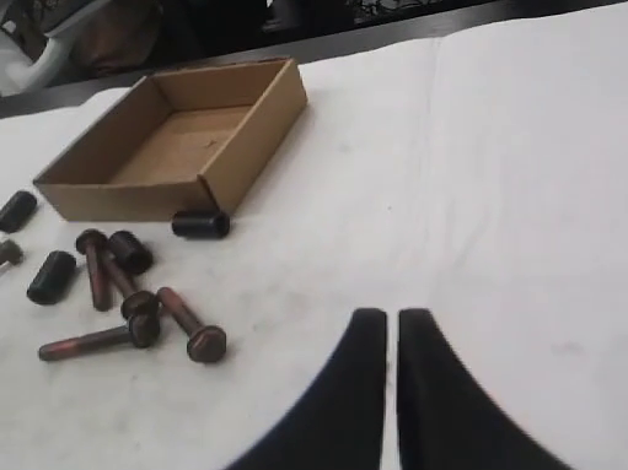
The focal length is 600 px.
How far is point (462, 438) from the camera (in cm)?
7.4
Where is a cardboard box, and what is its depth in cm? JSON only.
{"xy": [189, 139], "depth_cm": 50.5}
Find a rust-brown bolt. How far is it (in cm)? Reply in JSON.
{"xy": [205, 347], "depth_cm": 30.5}
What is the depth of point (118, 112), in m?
0.51
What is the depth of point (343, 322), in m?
0.31
